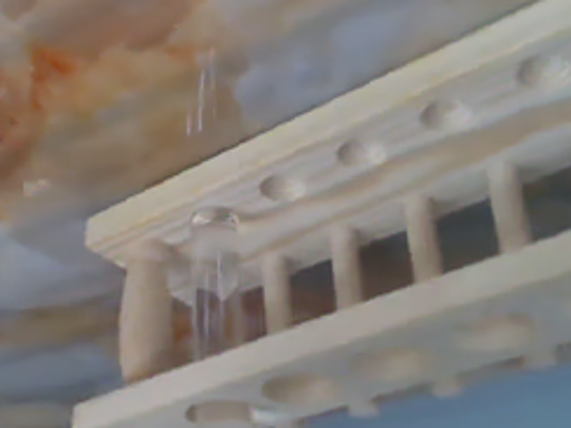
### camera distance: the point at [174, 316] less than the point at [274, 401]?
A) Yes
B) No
B)

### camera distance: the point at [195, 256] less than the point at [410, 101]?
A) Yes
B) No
B)

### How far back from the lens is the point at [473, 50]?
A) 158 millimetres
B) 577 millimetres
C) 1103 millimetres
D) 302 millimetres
D)

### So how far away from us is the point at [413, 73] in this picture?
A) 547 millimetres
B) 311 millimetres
B)

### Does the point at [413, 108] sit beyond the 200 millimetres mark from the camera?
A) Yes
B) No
A)

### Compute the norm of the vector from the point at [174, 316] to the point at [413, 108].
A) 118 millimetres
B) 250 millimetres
A)

